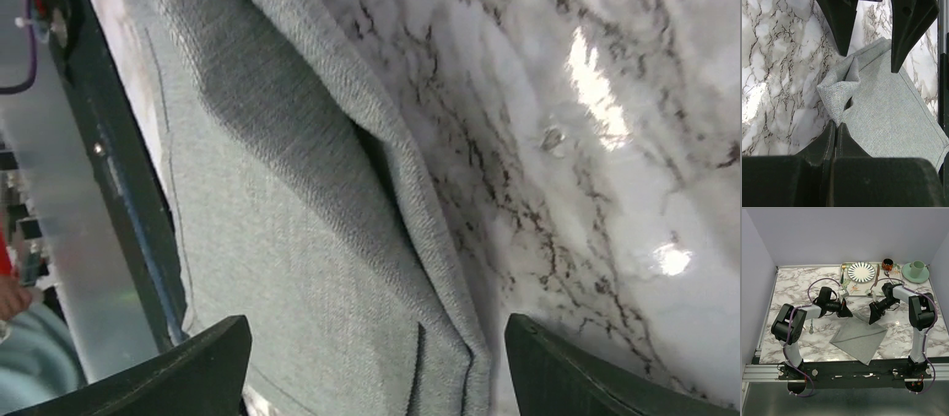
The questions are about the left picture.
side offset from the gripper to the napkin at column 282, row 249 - 5.0 centimetres left
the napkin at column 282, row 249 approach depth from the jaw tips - 8.1 centimetres
